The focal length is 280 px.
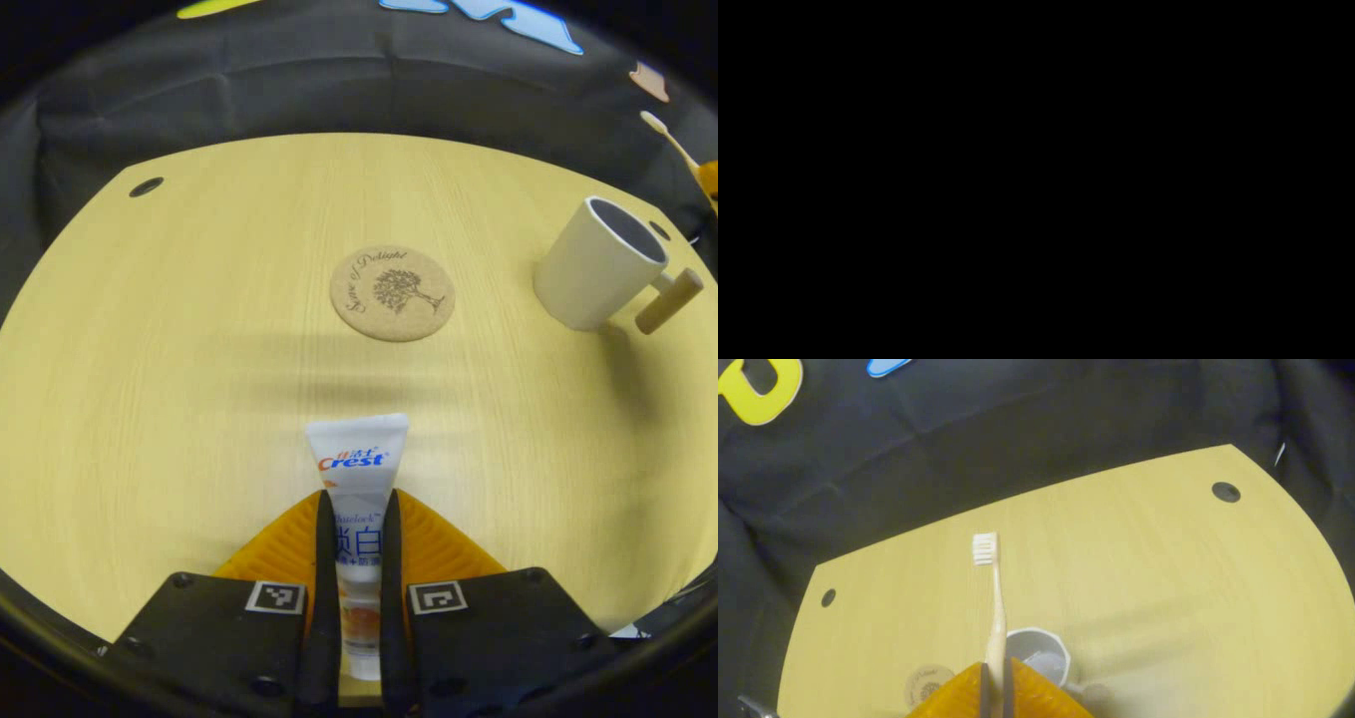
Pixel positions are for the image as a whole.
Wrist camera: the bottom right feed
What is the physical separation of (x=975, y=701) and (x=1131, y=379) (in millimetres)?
591

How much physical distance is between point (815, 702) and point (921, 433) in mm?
657

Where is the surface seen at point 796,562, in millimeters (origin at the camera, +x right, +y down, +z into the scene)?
(-837, 83, 670)

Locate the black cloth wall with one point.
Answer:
(959,430)

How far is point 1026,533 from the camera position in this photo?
47.1cm

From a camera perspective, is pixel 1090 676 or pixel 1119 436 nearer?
pixel 1090 676

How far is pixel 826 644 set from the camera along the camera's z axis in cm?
39.2

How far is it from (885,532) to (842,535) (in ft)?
0.480

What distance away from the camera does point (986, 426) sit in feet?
1.575

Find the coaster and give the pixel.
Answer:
(927, 683)

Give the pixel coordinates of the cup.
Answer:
[1039, 654]

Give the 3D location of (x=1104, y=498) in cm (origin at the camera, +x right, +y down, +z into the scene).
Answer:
(12.6, -8.2, 48.1)

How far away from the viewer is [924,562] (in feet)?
1.604

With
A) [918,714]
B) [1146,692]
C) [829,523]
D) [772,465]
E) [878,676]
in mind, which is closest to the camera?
[918,714]

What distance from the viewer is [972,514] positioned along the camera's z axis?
1.845 ft

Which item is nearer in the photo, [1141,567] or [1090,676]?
[1090,676]

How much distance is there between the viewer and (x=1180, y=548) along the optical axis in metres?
0.360

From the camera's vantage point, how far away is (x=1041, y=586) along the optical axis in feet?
1.259

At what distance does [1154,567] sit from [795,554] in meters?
1.024

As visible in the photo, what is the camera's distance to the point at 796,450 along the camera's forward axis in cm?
41.7

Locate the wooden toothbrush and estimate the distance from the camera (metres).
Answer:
(996, 648), 0.143 metres
